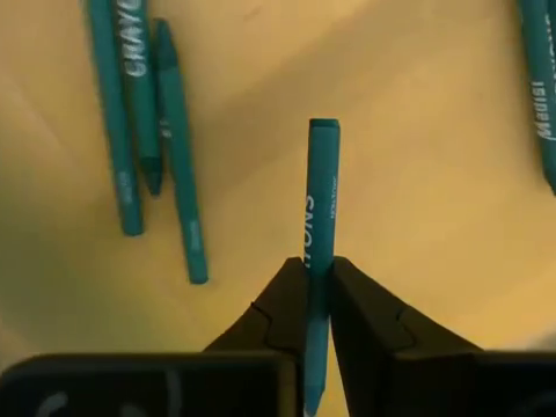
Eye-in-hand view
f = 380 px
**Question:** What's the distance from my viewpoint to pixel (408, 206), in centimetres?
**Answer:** 15.6 centimetres.

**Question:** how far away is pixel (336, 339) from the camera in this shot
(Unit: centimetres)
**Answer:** 9.1 centimetres.

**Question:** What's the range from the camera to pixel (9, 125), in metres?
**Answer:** 0.125 metres.

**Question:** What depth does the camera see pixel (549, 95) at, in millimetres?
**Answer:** 136 millimetres.

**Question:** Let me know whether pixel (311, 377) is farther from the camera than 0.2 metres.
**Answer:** No.

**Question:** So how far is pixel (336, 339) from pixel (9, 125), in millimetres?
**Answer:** 124 millimetres.

